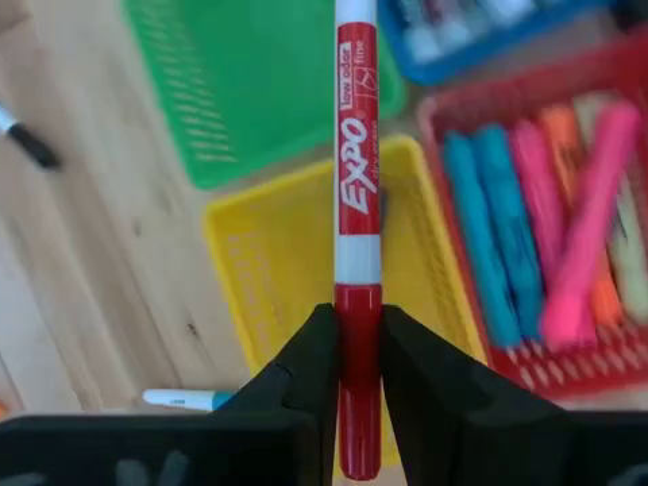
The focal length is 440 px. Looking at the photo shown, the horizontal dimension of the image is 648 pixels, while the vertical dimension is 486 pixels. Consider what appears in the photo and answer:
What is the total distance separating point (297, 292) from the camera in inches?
10.72

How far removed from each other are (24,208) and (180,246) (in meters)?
0.117

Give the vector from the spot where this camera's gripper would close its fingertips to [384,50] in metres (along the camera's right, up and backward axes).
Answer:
(0.020, 0.109, -0.096)

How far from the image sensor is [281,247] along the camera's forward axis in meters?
0.271

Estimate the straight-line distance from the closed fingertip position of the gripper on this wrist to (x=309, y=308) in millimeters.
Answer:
165

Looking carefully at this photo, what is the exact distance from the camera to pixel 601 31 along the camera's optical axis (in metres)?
0.239

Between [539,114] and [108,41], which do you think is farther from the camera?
[108,41]

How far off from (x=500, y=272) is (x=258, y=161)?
0.143 m

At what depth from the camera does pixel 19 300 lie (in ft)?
0.992

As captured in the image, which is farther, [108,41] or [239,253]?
[108,41]

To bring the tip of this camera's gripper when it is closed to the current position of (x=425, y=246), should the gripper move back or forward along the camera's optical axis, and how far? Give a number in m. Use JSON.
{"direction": "forward", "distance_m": 0.138}

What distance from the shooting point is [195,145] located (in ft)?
0.747

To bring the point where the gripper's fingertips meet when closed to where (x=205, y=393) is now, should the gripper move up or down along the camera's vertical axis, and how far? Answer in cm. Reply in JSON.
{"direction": "down", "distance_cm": 7.9}

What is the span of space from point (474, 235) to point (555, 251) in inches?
1.64

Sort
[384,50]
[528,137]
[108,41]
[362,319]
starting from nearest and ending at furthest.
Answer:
1. [362,319]
2. [384,50]
3. [528,137]
4. [108,41]

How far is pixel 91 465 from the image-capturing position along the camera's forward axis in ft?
0.118

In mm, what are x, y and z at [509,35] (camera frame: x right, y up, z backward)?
(85, 95, -201)

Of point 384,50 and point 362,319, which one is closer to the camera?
point 362,319

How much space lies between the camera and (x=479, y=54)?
0.205m

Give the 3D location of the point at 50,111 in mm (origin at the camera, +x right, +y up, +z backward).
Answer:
(-183, 88, -287)

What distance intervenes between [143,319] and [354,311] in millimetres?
238

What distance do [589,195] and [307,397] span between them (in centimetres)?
20.9

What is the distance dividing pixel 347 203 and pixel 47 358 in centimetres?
30.2

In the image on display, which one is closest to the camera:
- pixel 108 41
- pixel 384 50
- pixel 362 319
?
pixel 362 319

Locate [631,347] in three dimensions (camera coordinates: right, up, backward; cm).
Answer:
(15.6, -5.3, -22.2)

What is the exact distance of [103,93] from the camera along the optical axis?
28.2 centimetres

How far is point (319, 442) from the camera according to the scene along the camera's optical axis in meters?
0.059
